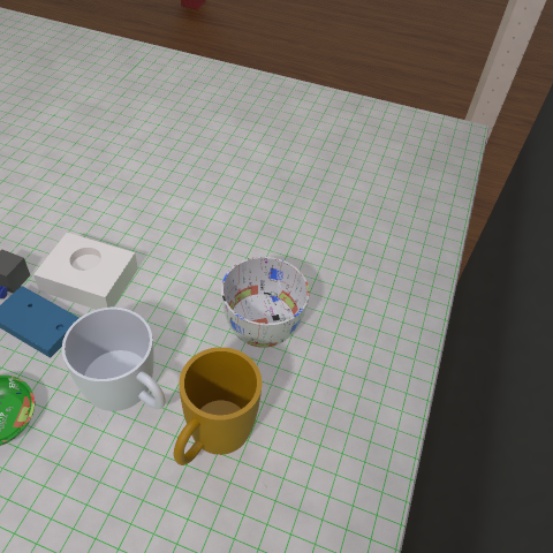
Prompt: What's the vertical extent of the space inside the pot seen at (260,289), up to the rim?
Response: 5.7 centimetres

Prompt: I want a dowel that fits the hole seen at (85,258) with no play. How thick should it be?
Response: 3.9 centimetres

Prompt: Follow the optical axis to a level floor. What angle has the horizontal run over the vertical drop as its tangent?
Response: 41 deg

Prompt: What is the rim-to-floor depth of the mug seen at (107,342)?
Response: 7.0 centimetres

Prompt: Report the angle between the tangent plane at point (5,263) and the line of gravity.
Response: 90 deg

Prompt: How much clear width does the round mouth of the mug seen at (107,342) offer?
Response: 8.6 centimetres

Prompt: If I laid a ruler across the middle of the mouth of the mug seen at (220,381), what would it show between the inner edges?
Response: 7.0 centimetres

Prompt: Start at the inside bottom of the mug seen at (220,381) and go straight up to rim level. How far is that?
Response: 8.8 centimetres

